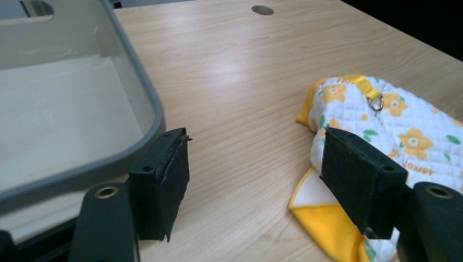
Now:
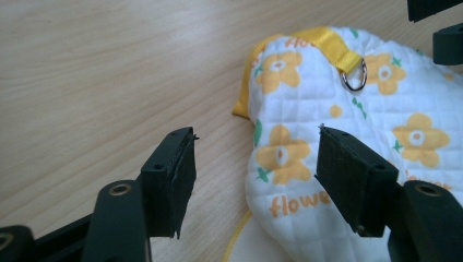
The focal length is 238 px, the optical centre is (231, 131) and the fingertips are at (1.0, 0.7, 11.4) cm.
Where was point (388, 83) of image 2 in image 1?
[396, 110]
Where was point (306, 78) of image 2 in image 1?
[348, 98]
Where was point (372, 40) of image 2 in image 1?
[387, 86]
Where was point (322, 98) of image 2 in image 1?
[357, 110]
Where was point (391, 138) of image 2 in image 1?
[397, 140]
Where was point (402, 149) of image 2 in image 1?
[404, 147]
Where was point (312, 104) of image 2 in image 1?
[351, 112]
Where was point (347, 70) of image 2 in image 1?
[372, 98]
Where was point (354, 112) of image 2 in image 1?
[375, 121]
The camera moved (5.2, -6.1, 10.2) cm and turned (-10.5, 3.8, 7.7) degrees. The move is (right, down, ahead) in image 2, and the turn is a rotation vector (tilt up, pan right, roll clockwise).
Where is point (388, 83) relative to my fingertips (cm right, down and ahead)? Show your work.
In image 1: (396, 110)
Lens distortion: small
With the camera's turn undone = (396, 110) rotated by (10.5, -3.8, -7.7) degrees = (373, 46)
Disparity in y = 46 - 83 = -37 px
Pixels from centre = 46 - 131 = -85 px
Depth = (focal length · move down - pixels from centre · move ahead) / disparity = (238 · (-6.1) - (-85) · 10.2) / (-37) = (-1451.8 - (-867)) / (-37) = -584.8 / (-37) = 15.8 cm
Right of the camera = (x - centre x) · depth / focal length = (388 - 231) · 15.8 / 238 = 10.4 cm
Down from the camera = (y - centre y) · depth / focal length = (83 - 131) · 15.8 / 238 = -3.2 cm
Offset = (right, down, depth) - fingertips = (10.4, -3.2, 15.8) - (1.0, 0.7, 11.4) = (9.4, -3.9, 4.4) cm
If I closed now, would that point be between the fingertips? no
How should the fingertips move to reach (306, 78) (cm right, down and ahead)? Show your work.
In image 1: (348, 98)
Lens distortion: small
With the camera's turn undone = (348, 98) rotated by (10.5, -3.8, -7.7) degrees = (326, 39)
Disparity in y = 39 - 78 = -39 px
Pixels from centre = 39 - 131 = -92 px
Depth = (focal length · move down - pixels from centre · move ahead) / disparity = (238 · (-6.1) - (-92) · 10.2) / (-39) = (-1451.8 - (-938.4)) / (-39) = -513.4 / (-39) = 13.2 cm
Right of the camera = (x - centre x) · depth / focal length = (306 - 231) · 13.2 / 238 = 4.2 cm
Down from the camera = (y - centre y) · depth / focal length = (78 - 131) · 13.2 / 238 = -2.9 cm
Offset = (right, down, depth) - fingertips = (4.2, -2.9, 13.2) - (1.0, 0.7, 11.4) = (3.2, -3.6, 1.8) cm
If I closed now, would that point be between the fingertips? no
